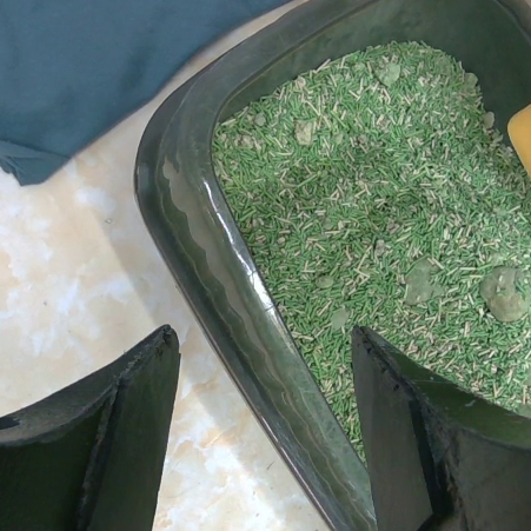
- Which side of the image centre is crowded by the green litter near [389, 213], left or right?
= right
- Coming at the green litter near [389, 213] from the side opposite the gripper: is that from the right or left in the image?
= right
